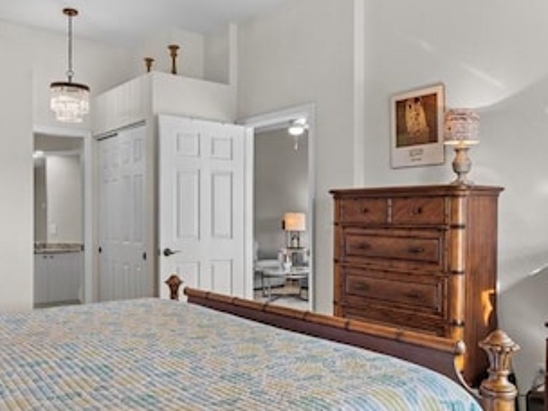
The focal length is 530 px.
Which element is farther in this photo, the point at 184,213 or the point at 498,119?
the point at 184,213

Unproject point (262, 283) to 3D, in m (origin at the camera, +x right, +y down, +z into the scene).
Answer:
(-0.18, 1.13, 7.59)

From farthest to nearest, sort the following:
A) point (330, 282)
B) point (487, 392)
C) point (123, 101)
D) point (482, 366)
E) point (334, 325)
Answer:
point (123, 101), point (330, 282), point (482, 366), point (334, 325), point (487, 392)

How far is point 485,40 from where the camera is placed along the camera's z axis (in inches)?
132

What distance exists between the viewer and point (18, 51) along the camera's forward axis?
358 cm

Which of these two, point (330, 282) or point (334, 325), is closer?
point (334, 325)

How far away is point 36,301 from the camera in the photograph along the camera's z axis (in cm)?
632

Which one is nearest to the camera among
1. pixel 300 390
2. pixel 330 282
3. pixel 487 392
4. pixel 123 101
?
pixel 300 390

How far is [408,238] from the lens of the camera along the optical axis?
3133mm

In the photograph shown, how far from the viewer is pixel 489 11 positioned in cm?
334

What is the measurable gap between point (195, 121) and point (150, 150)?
458 millimetres

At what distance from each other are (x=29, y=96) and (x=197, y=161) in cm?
144

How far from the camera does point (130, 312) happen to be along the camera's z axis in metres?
2.42

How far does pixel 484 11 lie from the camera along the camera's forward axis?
3.37m

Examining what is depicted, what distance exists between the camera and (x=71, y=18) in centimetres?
478

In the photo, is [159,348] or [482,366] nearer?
[159,348]

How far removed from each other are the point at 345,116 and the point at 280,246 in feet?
15.0

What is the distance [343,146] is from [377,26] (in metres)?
0.90

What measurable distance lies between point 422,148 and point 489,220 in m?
0.71

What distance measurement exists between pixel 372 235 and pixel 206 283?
1.82 meters

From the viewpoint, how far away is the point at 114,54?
5.56 meters

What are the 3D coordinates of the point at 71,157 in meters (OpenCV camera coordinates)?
(-2.73, -0.64, 7.05)

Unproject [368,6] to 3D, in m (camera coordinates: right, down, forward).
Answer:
(0.69, -1.47, 4.03)
